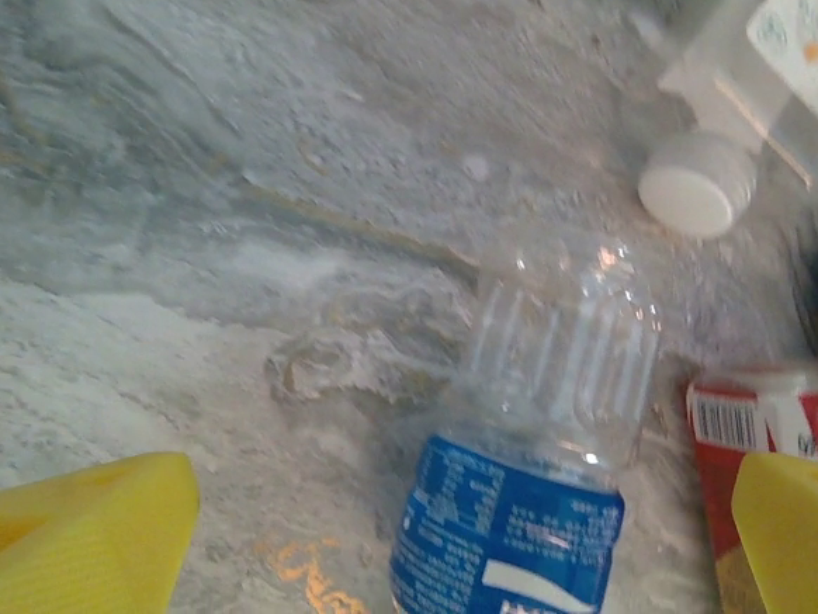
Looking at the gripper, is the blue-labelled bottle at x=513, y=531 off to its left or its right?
Right

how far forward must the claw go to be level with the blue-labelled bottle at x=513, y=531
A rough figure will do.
About 3 centimetres

